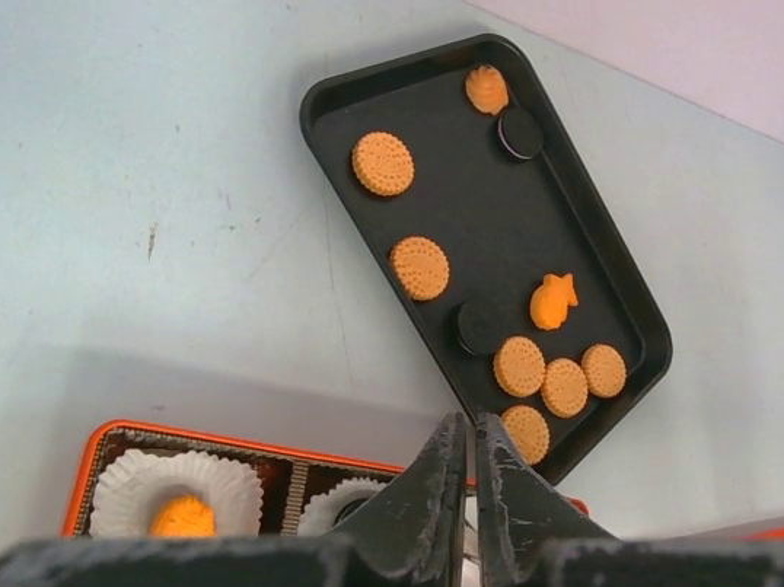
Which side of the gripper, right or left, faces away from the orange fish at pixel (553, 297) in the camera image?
Left
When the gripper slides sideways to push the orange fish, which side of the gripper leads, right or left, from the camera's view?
Right
